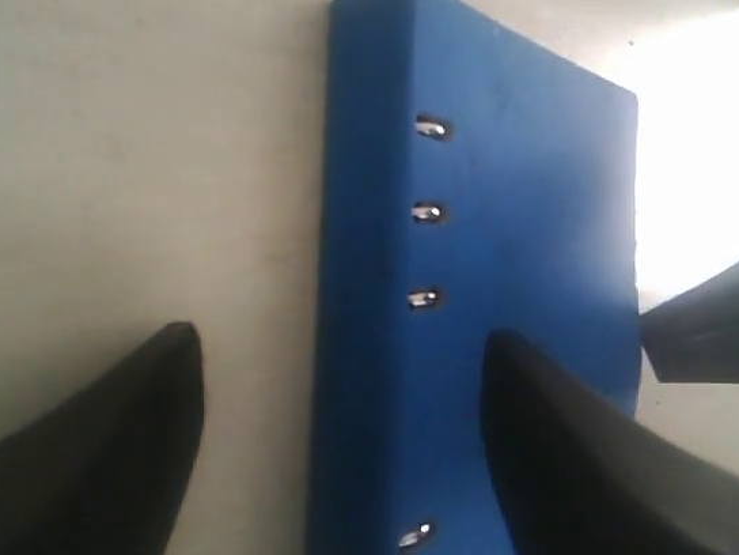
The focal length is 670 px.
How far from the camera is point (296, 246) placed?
0.147 m

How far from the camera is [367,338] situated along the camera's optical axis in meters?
0.144

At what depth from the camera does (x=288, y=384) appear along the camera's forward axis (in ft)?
0.484

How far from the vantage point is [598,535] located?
0.079 metres

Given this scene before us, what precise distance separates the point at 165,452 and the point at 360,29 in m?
0.097

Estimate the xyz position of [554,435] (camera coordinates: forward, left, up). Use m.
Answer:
(0.093, -0.025, -0.021)

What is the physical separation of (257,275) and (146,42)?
0.050 meters

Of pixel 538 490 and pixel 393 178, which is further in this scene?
pixel 393 178

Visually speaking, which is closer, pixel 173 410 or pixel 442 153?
pixel 173 410

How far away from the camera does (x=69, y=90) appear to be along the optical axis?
0.370ft

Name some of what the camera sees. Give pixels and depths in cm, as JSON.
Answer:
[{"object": "binder", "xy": [499, 206], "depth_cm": 16.2}]

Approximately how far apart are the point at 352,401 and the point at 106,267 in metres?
0.058

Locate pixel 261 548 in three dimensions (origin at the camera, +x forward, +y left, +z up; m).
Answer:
(0.144, 0.022, -0.056)

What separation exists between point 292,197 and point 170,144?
30 mm

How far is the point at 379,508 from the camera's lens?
141 mm

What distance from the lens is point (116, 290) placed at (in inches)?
4.71

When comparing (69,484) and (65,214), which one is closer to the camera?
(69,484)

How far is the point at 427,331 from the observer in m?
0.145
